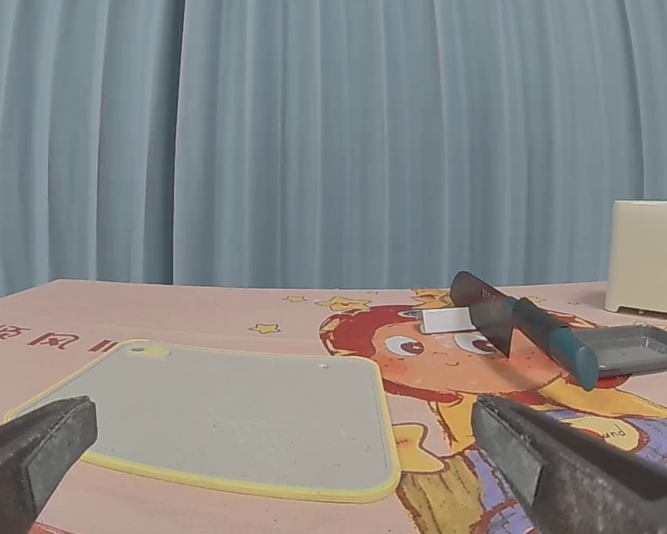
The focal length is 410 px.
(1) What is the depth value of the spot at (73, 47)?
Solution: 100.7 cm.
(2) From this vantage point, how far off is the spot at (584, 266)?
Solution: 126.3 cm.
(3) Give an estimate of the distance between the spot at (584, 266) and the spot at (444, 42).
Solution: 85.3 cm.
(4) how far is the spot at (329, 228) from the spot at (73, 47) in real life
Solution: 102.4 cm.
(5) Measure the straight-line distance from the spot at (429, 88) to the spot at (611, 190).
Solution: 71.5 cm.
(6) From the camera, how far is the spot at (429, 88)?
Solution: 113.9 cm.
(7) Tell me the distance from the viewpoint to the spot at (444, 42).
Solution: 111.0 cm.
